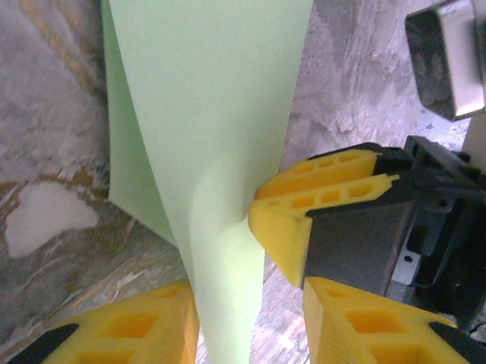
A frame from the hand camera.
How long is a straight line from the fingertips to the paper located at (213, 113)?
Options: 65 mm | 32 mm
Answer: 65 mm
